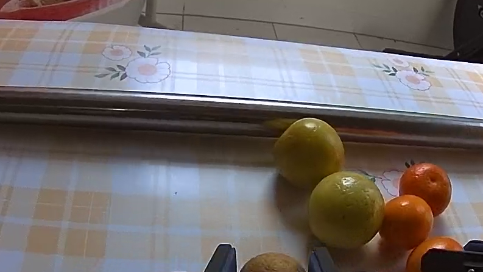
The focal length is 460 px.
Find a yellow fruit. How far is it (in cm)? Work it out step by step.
Position in the image: (309, 150)
Edge pixels: (278, 169), (337, 133)
Size in the image = sqrt((337 - 278)^2 + (169 - 133)^2) = 69 px
Actual size: about 4.6 cm
Depth = focal length * actual size / size in the image = 460 * 4.6 / 69 = 30.7 cm
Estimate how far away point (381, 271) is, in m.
0.28
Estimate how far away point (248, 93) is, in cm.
38.7
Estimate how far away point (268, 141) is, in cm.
34.4
